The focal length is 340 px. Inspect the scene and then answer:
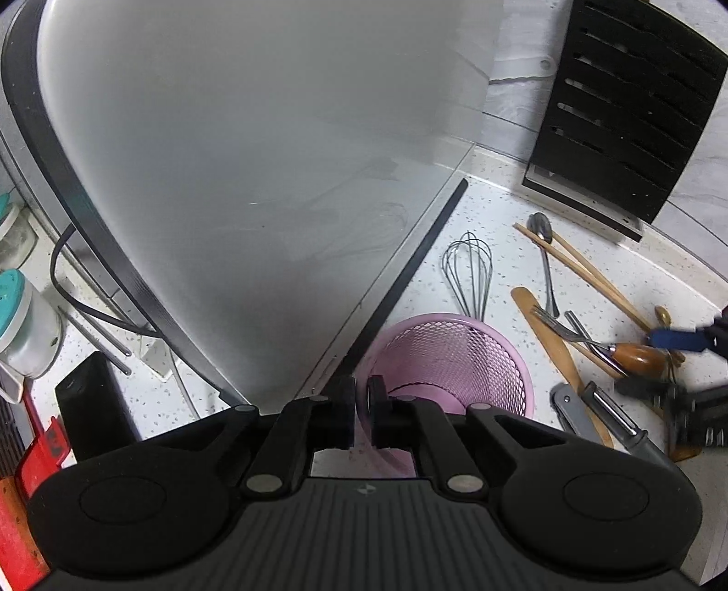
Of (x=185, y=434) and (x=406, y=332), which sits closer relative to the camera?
(x=185, y=434)

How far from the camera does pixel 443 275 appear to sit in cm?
29.1

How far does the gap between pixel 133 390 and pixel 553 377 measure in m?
0.331

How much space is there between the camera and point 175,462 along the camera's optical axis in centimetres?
5.7

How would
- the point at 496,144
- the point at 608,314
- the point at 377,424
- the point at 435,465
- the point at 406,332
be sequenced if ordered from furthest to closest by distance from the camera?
the point at 496,144 → the point at 608,314 → the point at 406,332 → the point at 377,424 → the point at 435,465

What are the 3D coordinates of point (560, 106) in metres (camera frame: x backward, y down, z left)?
(-0.242, -0.178, -0.186)

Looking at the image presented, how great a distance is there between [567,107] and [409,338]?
0.884 feet

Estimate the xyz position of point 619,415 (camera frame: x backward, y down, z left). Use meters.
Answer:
(-0.191, 0.093, -0.196)

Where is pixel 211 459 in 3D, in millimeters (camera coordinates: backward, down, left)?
(-61, 35, 33)

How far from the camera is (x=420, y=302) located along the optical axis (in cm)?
27.5

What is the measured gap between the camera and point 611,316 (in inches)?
10.63

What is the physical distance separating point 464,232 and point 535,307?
0.104 meters

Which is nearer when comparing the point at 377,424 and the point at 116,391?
the point at 377,424

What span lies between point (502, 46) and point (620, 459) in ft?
1.177

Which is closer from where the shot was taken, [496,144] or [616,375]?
[616,375]

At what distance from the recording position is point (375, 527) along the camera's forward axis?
0.148ft

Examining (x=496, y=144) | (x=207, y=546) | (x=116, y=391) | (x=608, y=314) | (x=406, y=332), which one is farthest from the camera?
(x=496, y=144)

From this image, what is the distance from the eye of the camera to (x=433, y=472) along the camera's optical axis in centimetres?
6.1

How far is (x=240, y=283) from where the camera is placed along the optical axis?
0.099 meters

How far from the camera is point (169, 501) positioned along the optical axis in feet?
0.146

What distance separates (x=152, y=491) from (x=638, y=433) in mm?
285

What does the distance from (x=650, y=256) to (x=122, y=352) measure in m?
0.591

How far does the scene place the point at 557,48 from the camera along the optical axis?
0.721ft
